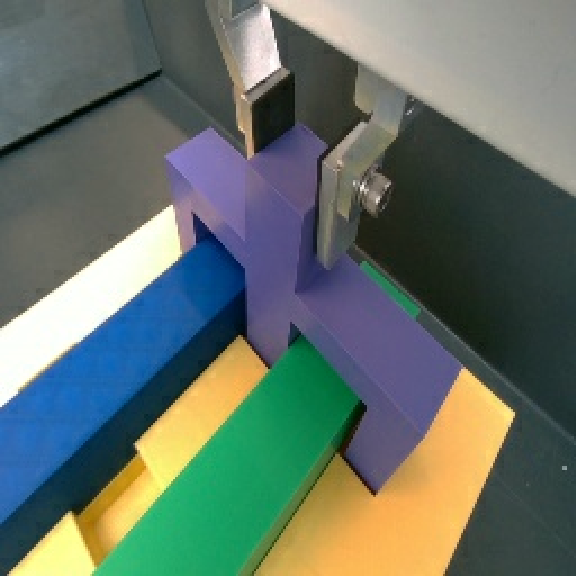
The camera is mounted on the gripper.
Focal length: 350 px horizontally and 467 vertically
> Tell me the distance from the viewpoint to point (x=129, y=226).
0.318 m or so.
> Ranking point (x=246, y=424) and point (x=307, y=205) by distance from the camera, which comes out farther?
Probably point (x=246, y=424).
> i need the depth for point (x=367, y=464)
Its depth is about 0.164 m.
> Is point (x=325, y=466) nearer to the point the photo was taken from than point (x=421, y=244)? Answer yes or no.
Yes.
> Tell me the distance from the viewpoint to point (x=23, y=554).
About 0.147 m.
